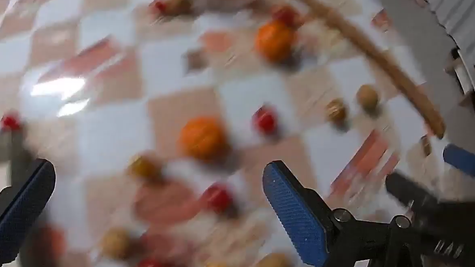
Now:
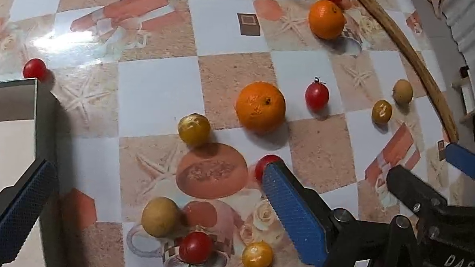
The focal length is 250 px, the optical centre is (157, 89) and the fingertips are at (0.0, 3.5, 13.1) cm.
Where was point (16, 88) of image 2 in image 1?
out of view
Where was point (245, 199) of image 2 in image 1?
[198, 225]
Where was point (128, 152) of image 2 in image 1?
[90, 190]
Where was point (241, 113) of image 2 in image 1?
[187, 147]
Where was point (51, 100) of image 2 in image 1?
[23, 149]
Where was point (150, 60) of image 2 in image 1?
[105, 106]
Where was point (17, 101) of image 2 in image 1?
out of view
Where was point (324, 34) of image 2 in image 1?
[273, 57]
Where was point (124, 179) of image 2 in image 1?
[87, 214]
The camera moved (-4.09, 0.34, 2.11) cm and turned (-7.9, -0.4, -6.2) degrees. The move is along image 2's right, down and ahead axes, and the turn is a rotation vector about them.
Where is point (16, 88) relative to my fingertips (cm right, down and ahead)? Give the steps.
In image 1: out of view, so can't triangulate
Depth ≈ 17.4 cm
Right of the camera ≈ -11.1 cm
Down from the camera ≈ 0.0 cm
Offset = (right, down, depth) − fingertips = (-11.1, 0.0, 17.4) − (0.0, 3.5, 13.1) = (-11.1, -3.5, 4.3) cm
Is that point where the fingertips would close? no
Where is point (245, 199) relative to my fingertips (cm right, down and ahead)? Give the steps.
In image 1: (198, 225)
Lens distortion: too large to triangulate
Depth ≈ 16.0 cm
Right of the camera ≈ 6.3 cm
Down from the camera ≈ 8.0 cm
Offset = (right, down, depth) − fingertips = (6.3, 8.0, 16.0) − (0.0, 3.5, 13.1) = (6.3, 4.5, 2.9) cm
Is that point where the fingertips would close? no
